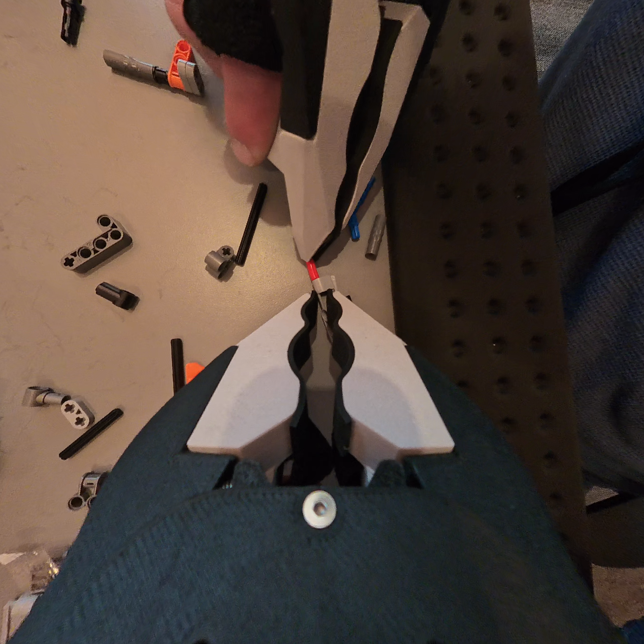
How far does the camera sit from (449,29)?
15.2cm

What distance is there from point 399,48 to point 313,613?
153mm

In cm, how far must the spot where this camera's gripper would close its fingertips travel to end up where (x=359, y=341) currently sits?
6.1

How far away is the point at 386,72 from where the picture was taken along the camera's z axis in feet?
0.321

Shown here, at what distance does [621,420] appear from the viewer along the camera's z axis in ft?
0.543

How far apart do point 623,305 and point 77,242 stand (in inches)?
11.44

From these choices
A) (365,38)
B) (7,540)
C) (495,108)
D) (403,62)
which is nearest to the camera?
(365,38)

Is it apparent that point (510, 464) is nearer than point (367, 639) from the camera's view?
No

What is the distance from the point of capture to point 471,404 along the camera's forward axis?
0.074m

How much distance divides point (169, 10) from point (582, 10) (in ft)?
6.433

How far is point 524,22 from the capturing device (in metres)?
0.160

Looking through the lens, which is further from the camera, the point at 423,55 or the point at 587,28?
the point at 587,28

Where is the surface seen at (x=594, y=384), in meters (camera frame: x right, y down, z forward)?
(0.168, 0.038, 0.167)

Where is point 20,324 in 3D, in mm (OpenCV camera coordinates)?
(-146, 1, 131)

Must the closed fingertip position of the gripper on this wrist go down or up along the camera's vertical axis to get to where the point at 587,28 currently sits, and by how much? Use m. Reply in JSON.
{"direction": "up", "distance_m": 0.157}

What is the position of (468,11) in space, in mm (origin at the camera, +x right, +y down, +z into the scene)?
(84, -177, 154)

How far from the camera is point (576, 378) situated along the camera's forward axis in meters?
0.172

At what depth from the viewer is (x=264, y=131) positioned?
105mm

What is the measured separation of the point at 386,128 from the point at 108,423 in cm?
18.8

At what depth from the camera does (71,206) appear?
138 mm

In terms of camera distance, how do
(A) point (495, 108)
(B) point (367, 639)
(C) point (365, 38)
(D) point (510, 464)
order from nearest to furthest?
(B) point (367, 639) → (D) point (510, 464) → (C) point (365, 38) → (A) point (495, 108)

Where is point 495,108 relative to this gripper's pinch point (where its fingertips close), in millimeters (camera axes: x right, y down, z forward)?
(98, -106, 2)

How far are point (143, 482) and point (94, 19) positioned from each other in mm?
228

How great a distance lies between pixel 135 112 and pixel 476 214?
192 millimetres

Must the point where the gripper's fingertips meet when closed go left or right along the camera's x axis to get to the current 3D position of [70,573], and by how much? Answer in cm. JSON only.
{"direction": "left", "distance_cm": 4.2}

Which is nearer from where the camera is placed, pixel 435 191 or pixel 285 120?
pixel 285 120

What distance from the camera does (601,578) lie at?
97.2 centimetres
